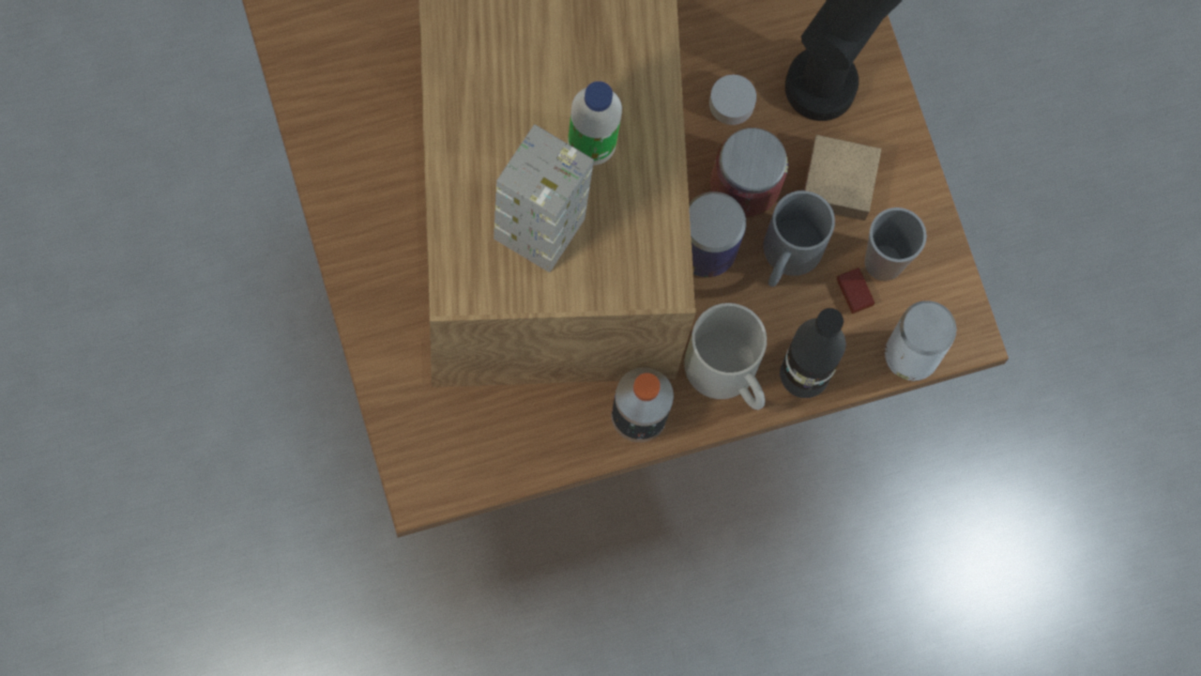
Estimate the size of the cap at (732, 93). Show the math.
Actual size ≈ 6.1 cm
Endpoints: (732, 75), (732, 124)
Size in pixels = 124 - 75 = 49 px
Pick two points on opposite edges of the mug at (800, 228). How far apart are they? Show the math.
Actual size ≈ 10.9 cm
Endpoints: (781, 276), (814, 194)
Size in pixels = √((814 - 781)² + (276 - 194)²) = 88 px
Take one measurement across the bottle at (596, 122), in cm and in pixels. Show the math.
Actual size ≈ 5.2 cm
Endpoints: (570, 118), (618, 126)
Size in pixels = √((618 - 570)² + (126 - 118)²) = 49 px
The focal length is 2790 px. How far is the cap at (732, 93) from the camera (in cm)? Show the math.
Depth = focal length × actual size / size in pixels = 2790 × 6.1 / 49 = 347.3 cm
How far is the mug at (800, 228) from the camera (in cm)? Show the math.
Depth = focal length × actual size / size in pixels = 2790 × 10.9 / 88 = 345.6 cm
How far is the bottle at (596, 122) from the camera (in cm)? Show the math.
Depth = focal length × actual size / size in pixels = 2790 × 5.2 / 49 = 296.1 cm
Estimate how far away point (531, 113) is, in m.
3.093
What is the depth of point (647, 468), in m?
3.929
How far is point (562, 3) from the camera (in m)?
3.130
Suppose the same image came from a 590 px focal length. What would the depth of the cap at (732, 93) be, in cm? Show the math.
Depth = focal length × actual size / size in pixels = 590 × 6.1 / 49 = 73.4 cm
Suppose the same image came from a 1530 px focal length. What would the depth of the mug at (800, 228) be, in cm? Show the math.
Depth = focal length × actual size / size in pixels = 1530 × 10.9 / 88 = 189.5 cm
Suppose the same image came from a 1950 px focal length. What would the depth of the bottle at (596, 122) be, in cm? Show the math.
Depth = focal length × actual size / size in pixels = 1950 × 5.2 / 49 = 206.9 cm
